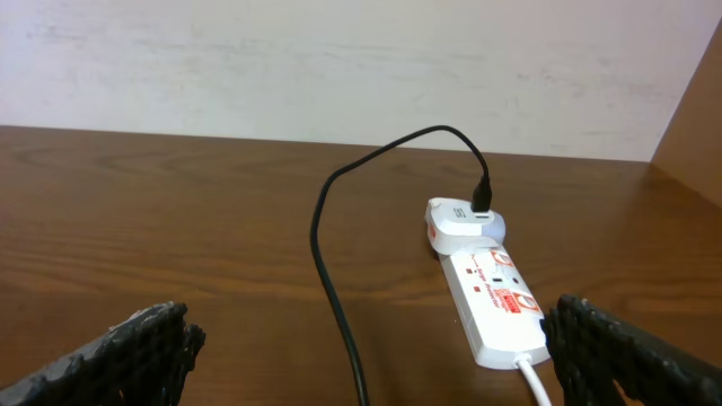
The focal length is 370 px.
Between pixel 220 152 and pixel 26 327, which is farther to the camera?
pixel 220 152

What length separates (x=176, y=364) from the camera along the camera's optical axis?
8.8 cm

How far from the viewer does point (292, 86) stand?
0.566 m

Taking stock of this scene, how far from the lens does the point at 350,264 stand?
360mm

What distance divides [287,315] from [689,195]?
0.607 metres

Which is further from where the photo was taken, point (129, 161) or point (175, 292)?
point (129, 161)

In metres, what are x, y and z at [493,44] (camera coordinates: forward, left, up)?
(0.541, -0.202, 0.233)

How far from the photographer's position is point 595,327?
76mm

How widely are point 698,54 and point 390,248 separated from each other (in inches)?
22.76

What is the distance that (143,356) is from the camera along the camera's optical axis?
0.253 feet

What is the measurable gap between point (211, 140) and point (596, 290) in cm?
56.0

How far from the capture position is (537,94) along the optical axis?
1.904 feet

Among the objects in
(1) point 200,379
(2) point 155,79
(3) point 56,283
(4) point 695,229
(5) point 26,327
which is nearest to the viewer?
(1) point 200,379

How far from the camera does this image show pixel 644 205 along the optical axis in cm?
50.1

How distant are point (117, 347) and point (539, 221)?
46.6 cm

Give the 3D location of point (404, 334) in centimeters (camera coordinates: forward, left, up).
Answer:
(29.4, -3.8, -10.7)

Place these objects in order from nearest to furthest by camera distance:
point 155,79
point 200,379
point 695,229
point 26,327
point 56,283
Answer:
point 200,379
point 26,327
point 56,283
point 695,229
point 155,79

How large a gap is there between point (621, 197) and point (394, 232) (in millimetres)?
353

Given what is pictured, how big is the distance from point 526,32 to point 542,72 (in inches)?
2.74

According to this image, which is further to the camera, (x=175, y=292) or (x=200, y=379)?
(x=175, y=292)

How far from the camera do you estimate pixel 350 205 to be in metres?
0.451

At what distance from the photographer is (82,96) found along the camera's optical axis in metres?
0.565

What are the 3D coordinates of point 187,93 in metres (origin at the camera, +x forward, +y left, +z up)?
(0.568, 0.265, 0.169)
